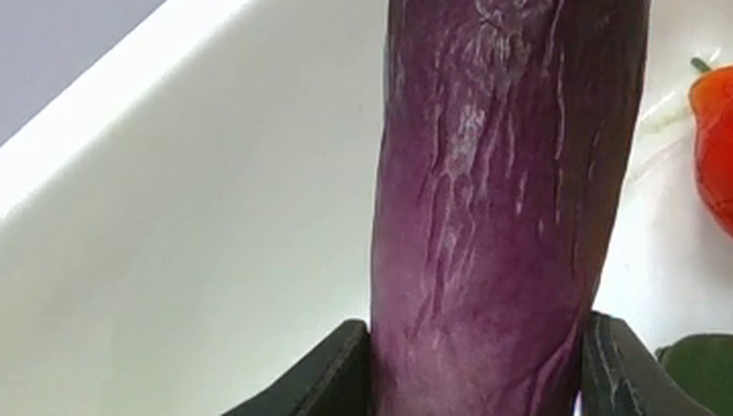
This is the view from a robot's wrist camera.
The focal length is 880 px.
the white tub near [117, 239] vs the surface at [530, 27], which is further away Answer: the white tub near [117, 239]
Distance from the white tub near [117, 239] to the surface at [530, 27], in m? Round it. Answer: 0.18 m
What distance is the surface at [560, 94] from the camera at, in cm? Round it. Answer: 12 cm
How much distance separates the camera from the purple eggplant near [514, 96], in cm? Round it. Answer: 12 cm
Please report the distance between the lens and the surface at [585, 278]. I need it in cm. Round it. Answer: 13 cm
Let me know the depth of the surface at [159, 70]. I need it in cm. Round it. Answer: 25 cm
